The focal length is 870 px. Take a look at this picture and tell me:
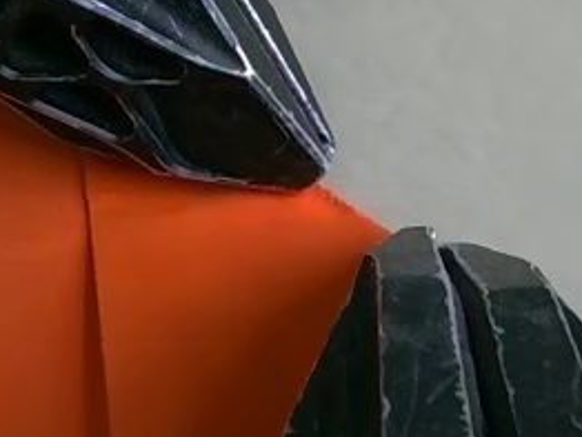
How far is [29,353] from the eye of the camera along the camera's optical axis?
0.098 meters

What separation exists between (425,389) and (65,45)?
2.16 inches

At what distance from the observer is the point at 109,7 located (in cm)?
9.1

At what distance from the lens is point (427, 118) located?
0.120 m

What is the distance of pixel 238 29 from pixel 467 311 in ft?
0.138

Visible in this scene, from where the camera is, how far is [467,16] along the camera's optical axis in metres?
0.128

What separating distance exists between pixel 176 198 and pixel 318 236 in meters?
0.018

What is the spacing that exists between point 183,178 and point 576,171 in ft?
0.173

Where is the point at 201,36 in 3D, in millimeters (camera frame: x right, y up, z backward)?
(-10, 20, -95)

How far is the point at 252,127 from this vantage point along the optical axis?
10.1cm

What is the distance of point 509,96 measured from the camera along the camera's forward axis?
0.398ft

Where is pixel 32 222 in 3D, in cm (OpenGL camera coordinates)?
(-3.0, 0.0, -10.6)

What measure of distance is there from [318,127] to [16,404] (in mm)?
46

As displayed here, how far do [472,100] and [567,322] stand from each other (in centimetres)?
5.4

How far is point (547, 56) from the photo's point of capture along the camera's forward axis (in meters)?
0.125

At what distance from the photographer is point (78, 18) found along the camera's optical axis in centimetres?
9.1

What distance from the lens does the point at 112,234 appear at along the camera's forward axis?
10.6 centimetres

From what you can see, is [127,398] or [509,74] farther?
[509,74]

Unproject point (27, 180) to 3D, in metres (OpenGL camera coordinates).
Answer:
(-0.032, 0.005, -0.110)
